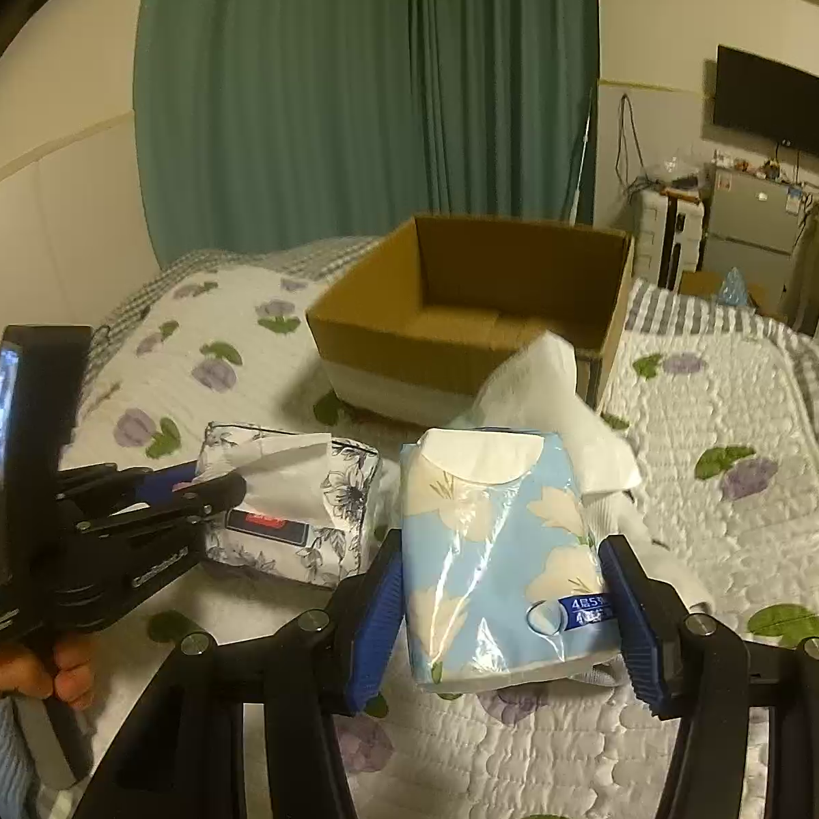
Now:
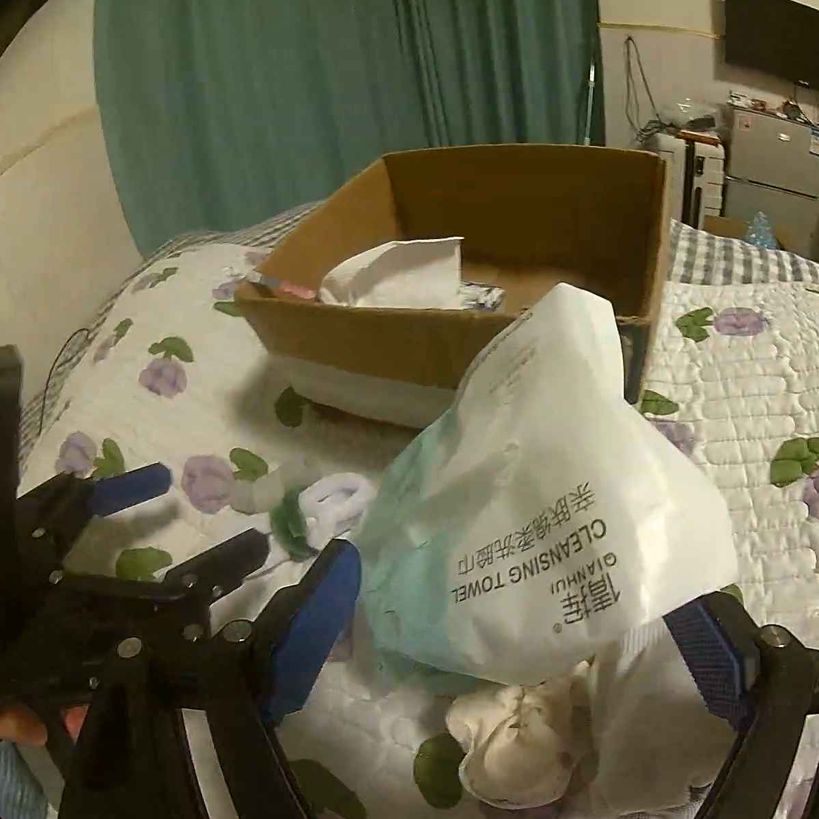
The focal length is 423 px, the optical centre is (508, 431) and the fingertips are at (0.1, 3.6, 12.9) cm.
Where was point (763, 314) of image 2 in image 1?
[702, 358]
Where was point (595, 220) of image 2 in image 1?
[574, 282]
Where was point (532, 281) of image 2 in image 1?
[524, 325]
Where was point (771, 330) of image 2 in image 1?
[706, 369]
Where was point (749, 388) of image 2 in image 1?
[683, 412]
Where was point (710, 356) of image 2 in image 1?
[656, 389]
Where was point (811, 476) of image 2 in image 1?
[726, 472]
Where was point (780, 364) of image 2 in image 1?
[710, 394]
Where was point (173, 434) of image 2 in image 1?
[225, 420]
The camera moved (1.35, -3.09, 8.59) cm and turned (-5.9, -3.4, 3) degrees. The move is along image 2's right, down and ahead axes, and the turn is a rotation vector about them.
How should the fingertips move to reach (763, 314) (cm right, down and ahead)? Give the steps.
Same point in image 1: (702, 358)
Lens distortion: too large to triangulate
Estimated depth ≈ 26.3 cm
Right of the camera ≈ 18.9 cm
Down from the camera ≈ -8.7 cm
From the fingertips = (right, down, depth) − fingertips = (18.9, -8.7, 26.3) − (0.1, 3.6, 12.9) = (18.8, -12.3, 13.4) cm
Is that point where the fingertips would close? no
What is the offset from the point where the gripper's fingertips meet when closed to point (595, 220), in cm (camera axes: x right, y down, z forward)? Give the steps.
Same point in image 1: (574, 282)
Lens distortion: too large to triangulate
Estimated depth ≈ 28.0 cm
Right of the camera ≈ 6.4 cm
Down from the camera ≈ -15.6 cm
From the fingertips = (right, down, depth) − fingertips = (6.4, -15.6, 28.0) − (0.1, 3.6, 12.9) = (6.3, -19.2, 15.1) cm
Is that point where the fingertips would close? no
